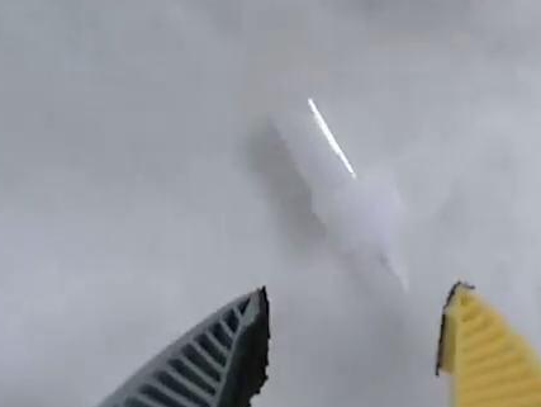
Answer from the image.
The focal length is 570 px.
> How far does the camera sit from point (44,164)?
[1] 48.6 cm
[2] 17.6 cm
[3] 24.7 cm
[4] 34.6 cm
2
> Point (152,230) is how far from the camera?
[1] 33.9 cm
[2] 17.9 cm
2
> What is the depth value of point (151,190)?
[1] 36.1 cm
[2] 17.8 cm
2
